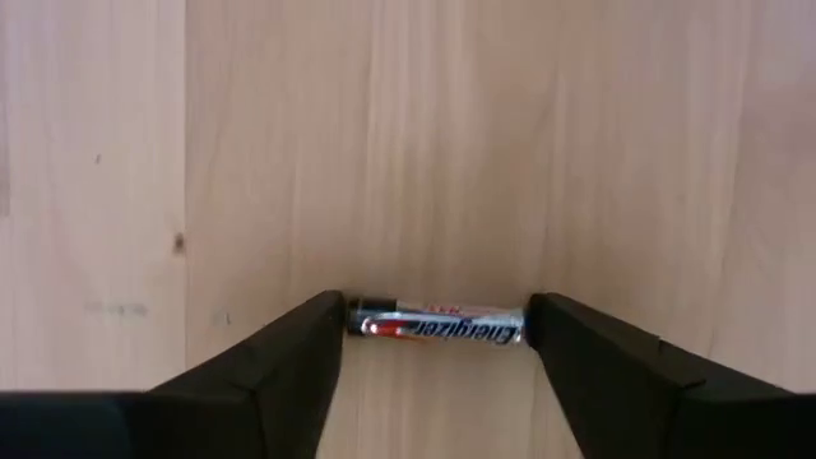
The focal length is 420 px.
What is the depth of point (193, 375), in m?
0.060
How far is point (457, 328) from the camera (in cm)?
9.4
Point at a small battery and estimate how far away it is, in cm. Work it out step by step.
Location: (386, 318)
Opposite edges: (347, 314), (522, 329)
Apparent size = sqrt((522 - 347)**2 + (329 - 314)**2) = 176 px
Actual size ~ 4.1 cm
Distance = focal length * actual size / apparent size = 420 * 4.1 / 176 = 9.8 cm
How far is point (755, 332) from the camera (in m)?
0.100
